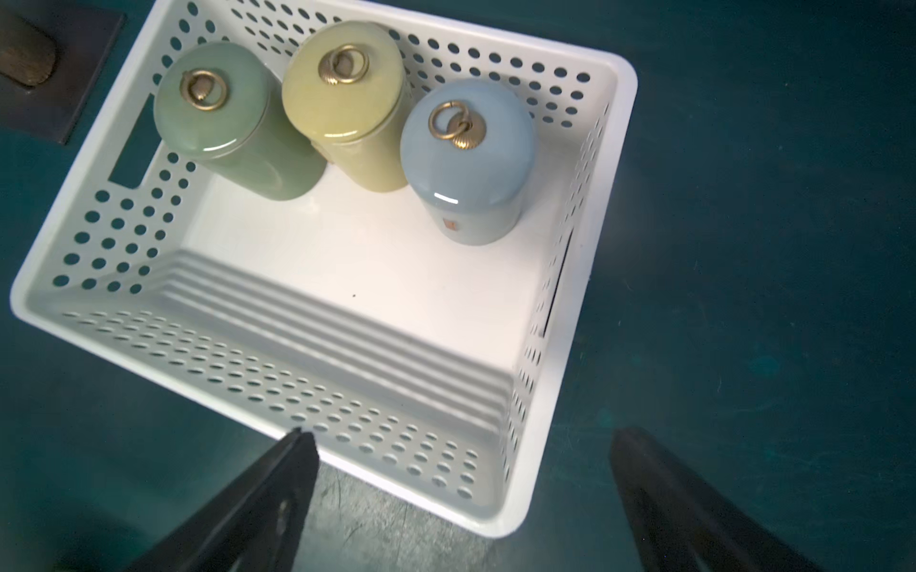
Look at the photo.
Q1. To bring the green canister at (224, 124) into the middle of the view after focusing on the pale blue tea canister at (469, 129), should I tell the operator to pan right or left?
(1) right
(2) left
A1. 2

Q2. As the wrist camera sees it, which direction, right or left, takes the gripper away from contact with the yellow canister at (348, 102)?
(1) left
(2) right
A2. 2

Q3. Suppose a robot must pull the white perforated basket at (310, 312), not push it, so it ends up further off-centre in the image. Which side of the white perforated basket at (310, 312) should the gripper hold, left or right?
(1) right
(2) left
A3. 2

